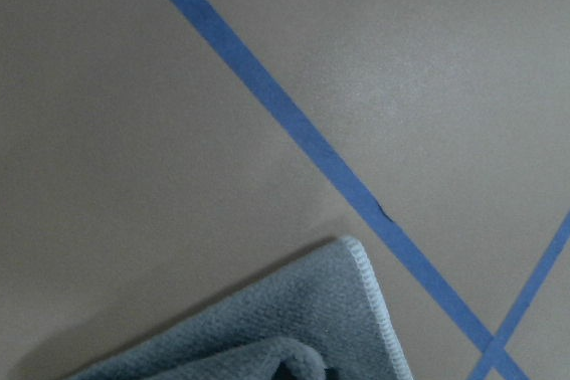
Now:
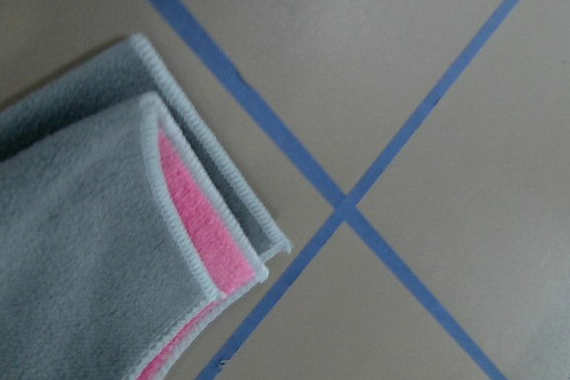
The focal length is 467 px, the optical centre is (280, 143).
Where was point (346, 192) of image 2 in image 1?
[493, 332]
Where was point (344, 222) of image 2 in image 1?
[493, 368]
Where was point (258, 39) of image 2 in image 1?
[399, 168]
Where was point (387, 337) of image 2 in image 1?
out of view
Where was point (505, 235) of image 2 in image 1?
out of view
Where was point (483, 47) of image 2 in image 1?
out of view
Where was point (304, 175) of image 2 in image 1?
[448, 315]
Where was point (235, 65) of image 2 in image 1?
[377, 197]
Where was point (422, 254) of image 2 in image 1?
out of view
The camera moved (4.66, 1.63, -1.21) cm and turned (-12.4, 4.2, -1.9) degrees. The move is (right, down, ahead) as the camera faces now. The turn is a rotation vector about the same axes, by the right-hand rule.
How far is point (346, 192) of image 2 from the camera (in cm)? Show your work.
In image 1: (493, 332)
Lens distortion: small
Without the rotation = (493, 332) rotated by (12.4, -4.2, 1.9) degrees = (437, 224)
Parallax in x = 437 - 346 = 91 px
Pixels from centre = 437 - 280 = 157 px
Depth = (focal length * move right - pixels from centre * move ahead) / parallax = (467 * 4.66 - 157 * (-1.21)) / 91 = (2176.22 - (-189.97)) / 91 = 2366.19 / 91 = 26.0 cm
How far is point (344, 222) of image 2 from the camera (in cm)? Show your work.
In image 1: (493, 368)
Lens distortion: small
Without the rotation = (493, 368) rotated by (12.4, -4.2, 1.9) degrees = (434, 255)
Parallax in x = 434 - 344 = 90 px
Pixels from centre = 434 - 280 = 154 px
Depth = (focal length * move right - pixels from centre * move ahead) / parallax = (467 * 4.66 - 154 * (-1.21)) / 90 = (2176.22 - (-186.34)) / 90 = 2362.56 / 90 = 26.3 cm
